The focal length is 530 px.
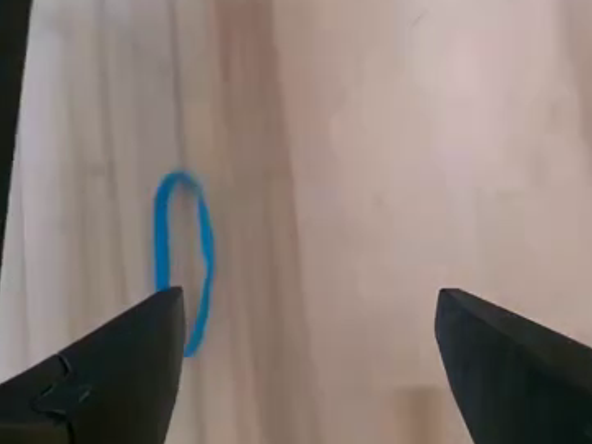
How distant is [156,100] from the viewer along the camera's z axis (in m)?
0.252

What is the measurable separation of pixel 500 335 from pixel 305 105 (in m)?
0.162

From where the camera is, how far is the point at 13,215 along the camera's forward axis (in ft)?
0.877

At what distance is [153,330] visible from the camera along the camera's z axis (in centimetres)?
8.4

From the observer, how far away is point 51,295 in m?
0.252

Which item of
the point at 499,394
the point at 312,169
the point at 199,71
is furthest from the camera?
the point at 199,71

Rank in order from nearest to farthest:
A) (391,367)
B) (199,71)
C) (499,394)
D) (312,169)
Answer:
(499,394) → (391,367) → (312,169) → (199,71)

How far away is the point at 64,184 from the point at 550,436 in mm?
246

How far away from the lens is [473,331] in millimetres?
92

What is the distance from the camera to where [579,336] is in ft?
0.608

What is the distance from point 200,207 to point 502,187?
0.124 m

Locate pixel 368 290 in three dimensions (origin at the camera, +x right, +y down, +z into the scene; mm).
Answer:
(28, 27, 208)

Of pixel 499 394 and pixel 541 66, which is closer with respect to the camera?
pixel 499 394

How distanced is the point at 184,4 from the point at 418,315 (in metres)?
0.182

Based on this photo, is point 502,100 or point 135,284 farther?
point 135,284

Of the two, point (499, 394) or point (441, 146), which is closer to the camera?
point (499, 394)

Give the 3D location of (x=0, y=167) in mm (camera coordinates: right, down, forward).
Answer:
(-64, -12, 112)

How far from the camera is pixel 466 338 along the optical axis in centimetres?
9.5

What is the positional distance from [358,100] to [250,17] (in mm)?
68

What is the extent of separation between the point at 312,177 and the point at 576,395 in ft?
0.533

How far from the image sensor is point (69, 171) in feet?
0.856

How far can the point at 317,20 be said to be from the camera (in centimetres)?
23.4

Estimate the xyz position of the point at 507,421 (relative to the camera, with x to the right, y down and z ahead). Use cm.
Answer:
(3.2, 3.1, 8.3)
